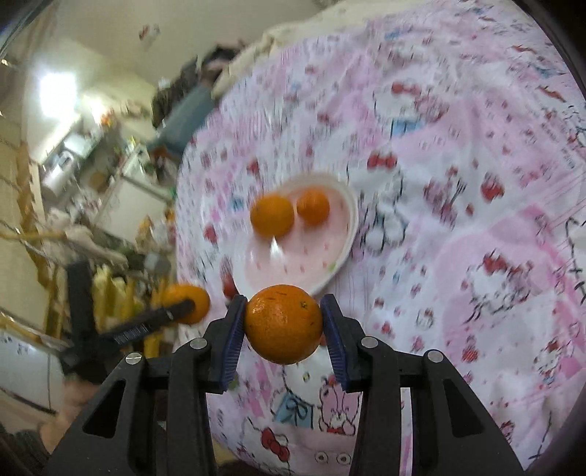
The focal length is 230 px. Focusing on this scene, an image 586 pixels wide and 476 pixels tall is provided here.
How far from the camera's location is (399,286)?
0.181 m

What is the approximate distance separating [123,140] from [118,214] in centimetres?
119.7

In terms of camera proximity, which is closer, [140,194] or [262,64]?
[262,64]

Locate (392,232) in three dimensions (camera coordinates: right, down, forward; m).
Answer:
(0.109, -0.011, 0.209)

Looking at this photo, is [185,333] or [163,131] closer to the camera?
[185,333]

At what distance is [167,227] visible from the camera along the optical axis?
193.3 centimetres

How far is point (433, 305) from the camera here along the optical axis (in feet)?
0.497

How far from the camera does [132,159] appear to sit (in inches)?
88.15

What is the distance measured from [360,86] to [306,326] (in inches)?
17.17

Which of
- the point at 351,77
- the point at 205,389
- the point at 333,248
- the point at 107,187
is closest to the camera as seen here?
the point at 205,389

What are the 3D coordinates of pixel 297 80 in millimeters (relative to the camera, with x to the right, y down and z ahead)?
(36, -428, 477)

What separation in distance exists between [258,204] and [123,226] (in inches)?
96.60

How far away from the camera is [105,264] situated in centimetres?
113.5

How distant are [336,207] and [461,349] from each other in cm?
21.6

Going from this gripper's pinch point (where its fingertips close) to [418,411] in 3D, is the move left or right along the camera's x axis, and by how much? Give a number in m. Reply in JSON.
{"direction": "right", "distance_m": 0.044}

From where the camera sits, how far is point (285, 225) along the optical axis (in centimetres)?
30.8

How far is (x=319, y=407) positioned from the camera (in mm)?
172

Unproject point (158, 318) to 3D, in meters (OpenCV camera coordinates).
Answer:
(-0.125, 0.073, 0.191)

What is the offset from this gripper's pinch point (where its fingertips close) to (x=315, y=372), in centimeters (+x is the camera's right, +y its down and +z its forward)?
(3.0, 9.3, 7.2)

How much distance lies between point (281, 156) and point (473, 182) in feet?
1.019

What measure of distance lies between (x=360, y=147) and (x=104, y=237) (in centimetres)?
255.0

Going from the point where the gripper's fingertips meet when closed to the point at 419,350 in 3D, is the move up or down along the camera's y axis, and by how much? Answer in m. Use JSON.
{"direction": "down", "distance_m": 0.047}

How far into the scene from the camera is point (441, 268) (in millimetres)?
166

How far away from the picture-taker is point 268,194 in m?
0.315

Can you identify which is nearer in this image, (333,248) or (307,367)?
(307,367)

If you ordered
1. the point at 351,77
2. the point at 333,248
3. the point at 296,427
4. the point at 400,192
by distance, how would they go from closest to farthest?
1. the point at 296,427
2. the point at 400,192
3. the point at 333,248
4. the point at 351,77

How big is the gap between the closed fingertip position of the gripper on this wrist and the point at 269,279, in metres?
0.174
